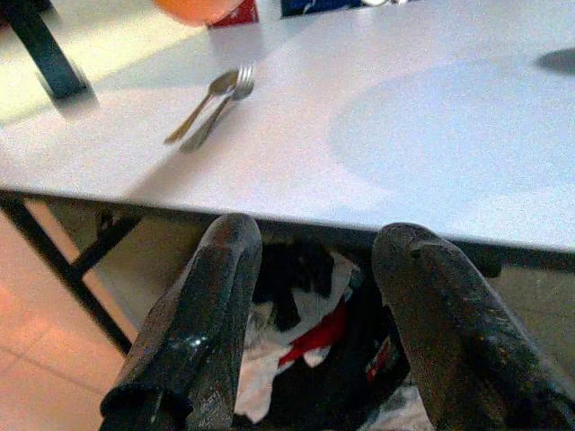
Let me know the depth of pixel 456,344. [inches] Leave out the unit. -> 2.4
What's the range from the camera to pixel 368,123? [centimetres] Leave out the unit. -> 32.2
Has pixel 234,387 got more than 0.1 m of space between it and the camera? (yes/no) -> no
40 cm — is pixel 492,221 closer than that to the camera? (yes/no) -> yes
